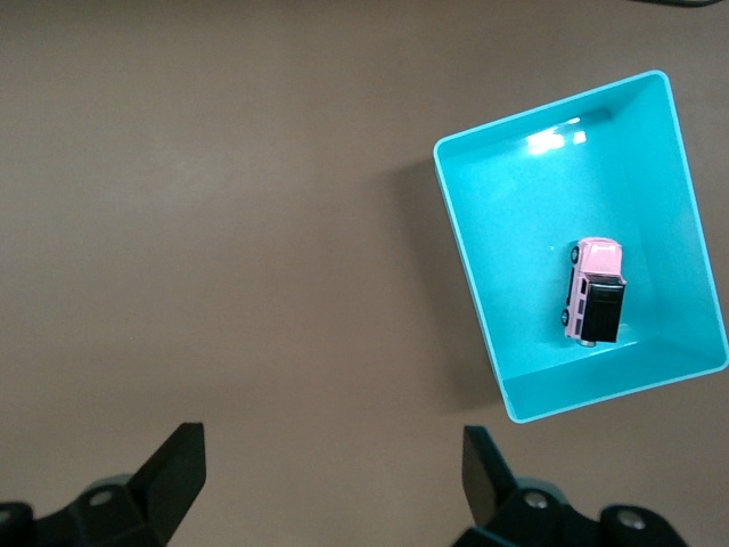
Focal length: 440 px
What's the left-right separation from the fingertips to the pink jeep toy near (590, 318)? Reply in plain English.

Just about 27.7 centimeters to the right.

How far should the end effector advance along its axis to be level with the pink jeep toy near (590, 318)? Reply in plain English.

Approximately 34.7 centimeters.

